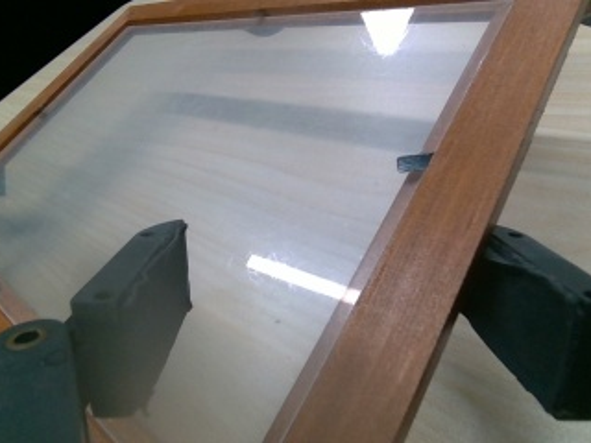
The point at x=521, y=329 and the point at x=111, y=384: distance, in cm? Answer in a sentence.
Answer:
The straight-line distance between the point at x=521, y=329 and the point at x=111, y=384 is 7.4 centimeters.
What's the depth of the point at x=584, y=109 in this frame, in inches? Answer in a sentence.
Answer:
The point at x=584, y=109 appears at a camera distance of 6.5 inches.
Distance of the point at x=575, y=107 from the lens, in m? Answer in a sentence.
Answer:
Measured from the camera, the point at x=575, y=107 is 0.167 meters away.
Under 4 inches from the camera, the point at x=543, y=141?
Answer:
Nope.
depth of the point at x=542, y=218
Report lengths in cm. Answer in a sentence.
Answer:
Measured from the camera, the point at x=542, y=218 is 14.1 centimeters away.
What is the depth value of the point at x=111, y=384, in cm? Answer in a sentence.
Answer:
From the lens, the point at x=111, y=384 is about 6.8 centimeters away.
